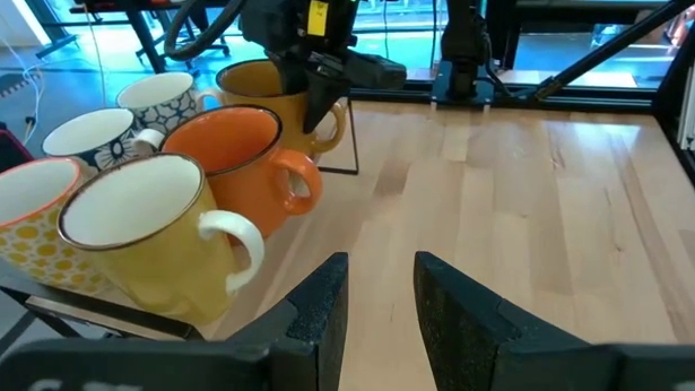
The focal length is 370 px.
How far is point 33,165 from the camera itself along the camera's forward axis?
30.7 cm

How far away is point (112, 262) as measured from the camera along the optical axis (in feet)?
0.702

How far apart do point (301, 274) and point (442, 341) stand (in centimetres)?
43.7

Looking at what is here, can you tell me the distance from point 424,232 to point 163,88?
1.254ft

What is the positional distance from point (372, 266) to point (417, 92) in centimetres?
47.2

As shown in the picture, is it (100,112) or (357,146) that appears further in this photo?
(357,146)

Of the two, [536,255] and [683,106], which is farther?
[683,106]

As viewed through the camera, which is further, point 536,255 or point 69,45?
point 69,45

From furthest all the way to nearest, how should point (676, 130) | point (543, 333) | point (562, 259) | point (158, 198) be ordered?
point (676, 130) > point (562, 259) > point (158, 198) > point (543, 333)

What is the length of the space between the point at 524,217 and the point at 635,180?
0.658 ft

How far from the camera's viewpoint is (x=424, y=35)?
320.9 centimetres

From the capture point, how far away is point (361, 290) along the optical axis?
0.474 metres

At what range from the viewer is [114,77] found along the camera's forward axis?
10.736 ft

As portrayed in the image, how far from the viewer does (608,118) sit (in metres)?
0.698

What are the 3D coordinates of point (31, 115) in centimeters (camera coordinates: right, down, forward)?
(-248.0, -62.4, 283.3)

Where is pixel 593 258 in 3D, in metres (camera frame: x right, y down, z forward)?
(0.320, 0.082, 0.471)

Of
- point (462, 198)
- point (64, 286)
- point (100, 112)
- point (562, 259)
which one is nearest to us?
point (64, 286)

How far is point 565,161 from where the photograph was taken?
0.620m

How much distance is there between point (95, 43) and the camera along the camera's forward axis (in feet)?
12.593

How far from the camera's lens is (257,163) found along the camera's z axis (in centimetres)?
30.7

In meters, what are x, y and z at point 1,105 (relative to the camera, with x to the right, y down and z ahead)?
(-2.892, -0.751, 3.028)

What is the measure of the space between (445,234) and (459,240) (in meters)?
0.021

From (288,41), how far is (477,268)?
1.175ft
